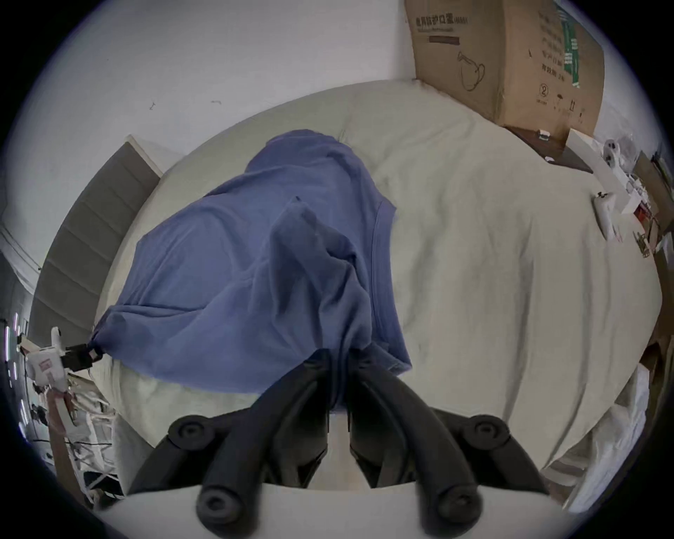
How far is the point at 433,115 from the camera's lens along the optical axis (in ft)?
1.099

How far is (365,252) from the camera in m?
0.192

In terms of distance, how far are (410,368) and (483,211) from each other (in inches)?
8.00

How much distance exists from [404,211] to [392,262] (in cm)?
7.1

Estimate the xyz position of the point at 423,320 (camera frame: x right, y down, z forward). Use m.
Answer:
(0.077, 0.045, 0.162)

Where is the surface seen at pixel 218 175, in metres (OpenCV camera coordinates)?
(-0.303, -0.243, 0.417)

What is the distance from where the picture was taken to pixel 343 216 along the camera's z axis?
220 mm

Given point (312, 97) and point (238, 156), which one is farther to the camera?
point (312, 97)

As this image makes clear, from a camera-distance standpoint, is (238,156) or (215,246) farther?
(238,156)

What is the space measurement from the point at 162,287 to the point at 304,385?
1.195ft

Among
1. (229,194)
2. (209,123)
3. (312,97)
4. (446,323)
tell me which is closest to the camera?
(446,323)

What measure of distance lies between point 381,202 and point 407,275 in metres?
0.093

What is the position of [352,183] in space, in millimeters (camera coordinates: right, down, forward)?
(20, -112, 242)

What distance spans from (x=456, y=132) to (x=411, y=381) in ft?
1.411

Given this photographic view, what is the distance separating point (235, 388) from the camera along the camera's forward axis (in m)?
0.169

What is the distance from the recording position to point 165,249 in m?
0.308

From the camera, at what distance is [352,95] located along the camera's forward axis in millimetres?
505

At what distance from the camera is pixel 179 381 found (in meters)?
0.179

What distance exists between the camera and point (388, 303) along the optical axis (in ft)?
0.548

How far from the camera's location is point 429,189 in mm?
230

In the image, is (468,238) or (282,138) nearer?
(468,238)

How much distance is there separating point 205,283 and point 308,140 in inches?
11.54

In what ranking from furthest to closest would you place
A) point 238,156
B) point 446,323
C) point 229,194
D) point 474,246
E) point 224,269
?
point 238,156, point 229,194, point 224,269, point 474,246, point 446,323
